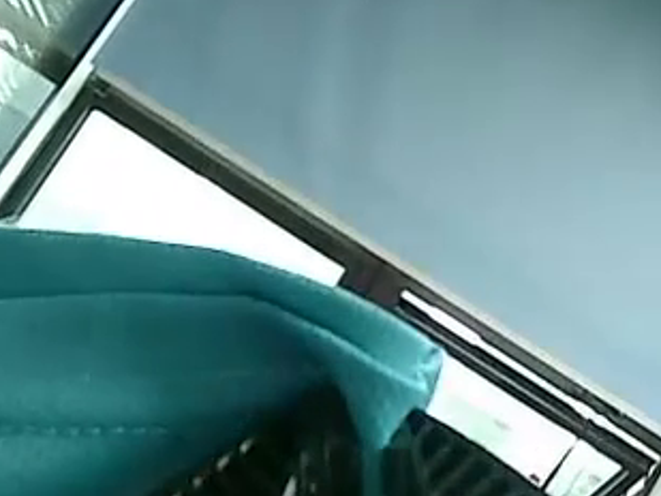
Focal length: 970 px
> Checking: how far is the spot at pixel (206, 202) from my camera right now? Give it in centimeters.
about 134.3 cm
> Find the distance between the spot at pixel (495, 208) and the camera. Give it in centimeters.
about 132.5 cm
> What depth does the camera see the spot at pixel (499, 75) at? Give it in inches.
about 52.1 in
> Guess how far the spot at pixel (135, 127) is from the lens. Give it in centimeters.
about 129.3 cm
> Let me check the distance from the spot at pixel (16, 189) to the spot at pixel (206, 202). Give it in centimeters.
about 24.5 cm
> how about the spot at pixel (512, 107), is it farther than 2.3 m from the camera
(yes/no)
no
